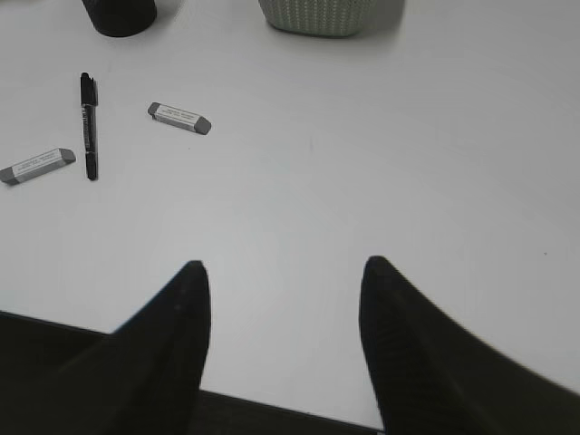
Looking at this photo, what's the depth of the spot at 156,373? Round it.
Answer: about 7 cm
What's the spatial distance between the spot at 400,362 and the spot at 352,211? Round it.
Answer: about 31 cm
How far away does the spot at 70,260 sit from the point where this was shot? Round it.
Answer: about 38 cm
Order the spot at 400,362 and the spot at 31,243 by distance to the camera: which is closest?
Answer: the spot at 400,362
How far into the scene is the spot at 183,53, counting from the camera? Round it.
Answer: about 51 cm
How far away does the spot at 352,211 sit from the point where this was shot? Round it.
Answer: about 40 cm
please estimate depth for the spot at 120,280
Round it.
Answer: about 37 cm
